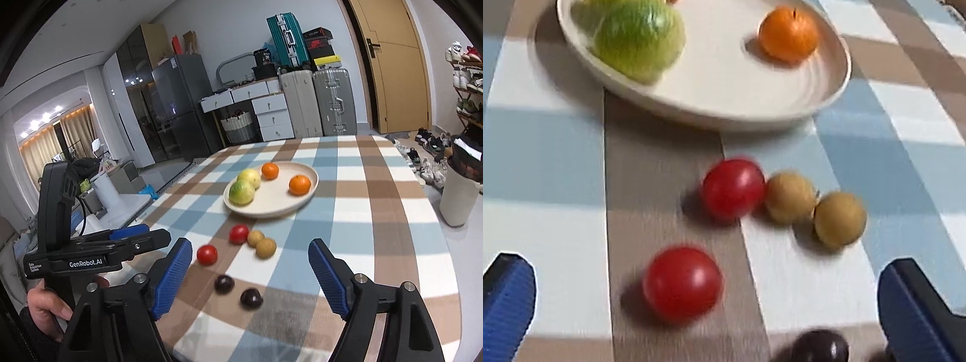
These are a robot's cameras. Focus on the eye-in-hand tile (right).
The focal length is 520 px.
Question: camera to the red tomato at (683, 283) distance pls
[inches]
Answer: Approximately 9 in.

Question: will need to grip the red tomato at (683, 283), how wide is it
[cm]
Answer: Approximately 4 cm.

